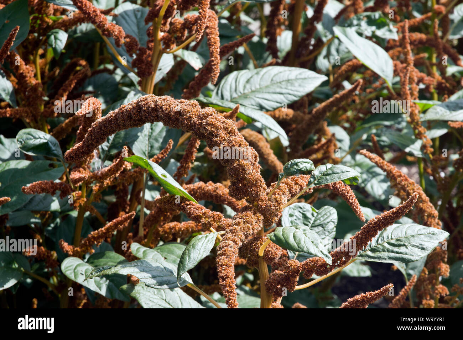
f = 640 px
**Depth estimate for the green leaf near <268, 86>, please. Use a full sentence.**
The green leaf near <268, 86> is at a depth of 82.3 cm.

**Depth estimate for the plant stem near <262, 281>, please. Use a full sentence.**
The plant stem near <262, 281> is at a depth of 61.5 cm.

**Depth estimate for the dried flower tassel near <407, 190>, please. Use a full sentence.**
The dried flower tassel near <407, 190> is at a depth of 73.8 cm.

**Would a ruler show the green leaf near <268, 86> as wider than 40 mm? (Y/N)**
Y.

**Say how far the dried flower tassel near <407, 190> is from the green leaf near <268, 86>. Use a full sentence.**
Measured point to point, the dried flower tassel near <407, 190> and the green leaf near <268, 86> are 22.3 cm apart.

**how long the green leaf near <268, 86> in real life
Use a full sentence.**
The span of the green leaf near <268, 86> along its longest direction is 14.9 cm.

